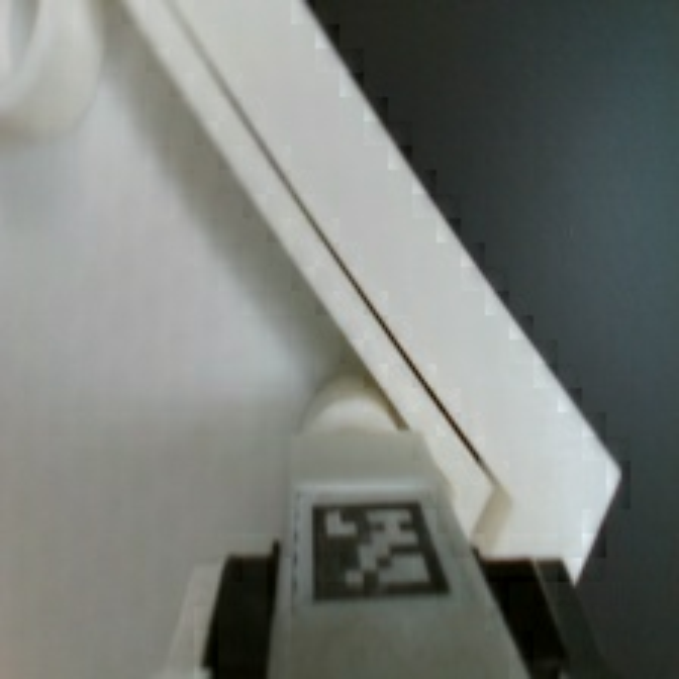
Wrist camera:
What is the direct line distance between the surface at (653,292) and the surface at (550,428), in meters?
I get 0.055 meters.
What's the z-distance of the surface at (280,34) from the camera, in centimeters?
It's roughly 11.3 centimeters from the lens.
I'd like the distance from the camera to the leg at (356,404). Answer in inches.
I'd say 5.2 inches.
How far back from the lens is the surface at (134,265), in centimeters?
Close to 14.1 centimeters.
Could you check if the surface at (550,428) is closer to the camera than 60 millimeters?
no
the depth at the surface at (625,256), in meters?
Depth: 0.146 meters.
